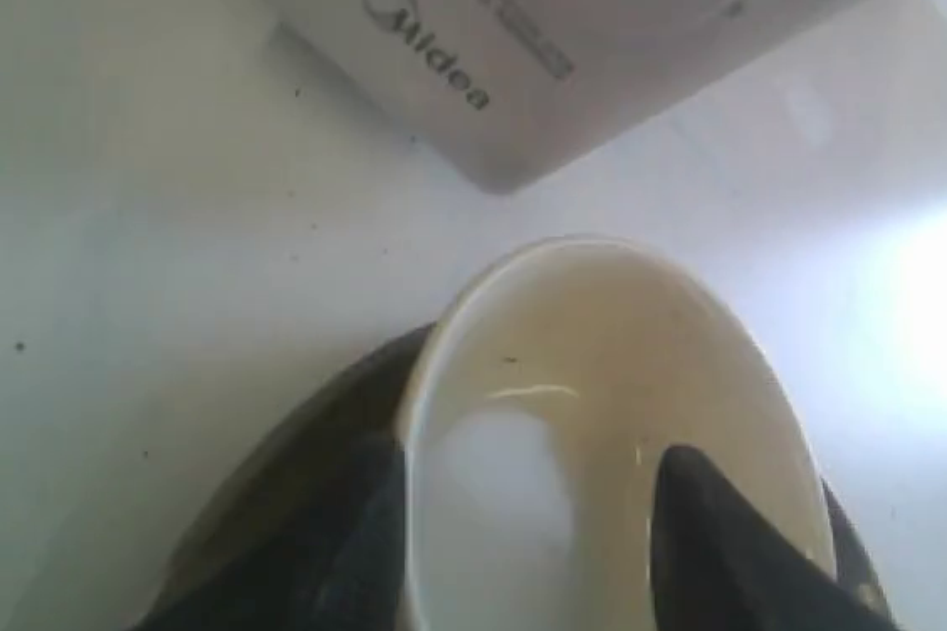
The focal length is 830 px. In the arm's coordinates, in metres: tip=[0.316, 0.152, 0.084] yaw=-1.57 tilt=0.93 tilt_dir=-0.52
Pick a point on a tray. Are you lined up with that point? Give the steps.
Tray: at (277, 487)
Where the gripper would land if it went straight down: (308, 550)
Error right in the image ≈ -0.013 m
Error up in the image ≈ 0.011 m
Image right, in the arm's axes = (cos(yaw), sin(yaw)) = (cos(-1.57), sin(-1.57)) = (0.001, -1.000)
Image up, in the arm's axes = (-sin(yaw), cos(yaw)) = (1.000, 0.001)
Move = error right × image right + error up × image up = -0.013 × (0.001, -1.000) + 0.011 × (1.000, 0.001) = (0.011, 0.013) m
Target = tip + move = (0.316, 0.152) + (0.011, 0.013) = (0.327, 0.165) m
Length of the move = √(0.011² + 0.013²) = 0.017 m
Lined up (within 0.02 m)? 0.017 < 0.02, so yes
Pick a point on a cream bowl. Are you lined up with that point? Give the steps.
Cream bowl: at (588, 351)
Where the gripper would land if it went straight down: (308, 550)
Error right in the image ≈ 0.063 m
Error up in the image ≈ 0.054 m
Image right, in the arm's axes = (cos(yaw), sin(yaw)) = (cos(-1.57), sin(-1.57)) = (0.001, -1.000)
Image up, in the arm's axes = (-sin(yaw), cos(yaw)) = (1.000, 0.001)
Move = error right × image right + error up × image up = 0.063 × (0.001, -1.000) + 0.054 × (1.000, 0.001) = (0.054, -0.063) m
Target = tip + move = (0.316, 0.152) + (0.054, -0.063) = (0.370, 0.089) m
Length of the move = √(0.054² + (-0.063)²) = 0.083 m
Lined up (within 0.02 m)? 0.083 ≥ 0.02, so no
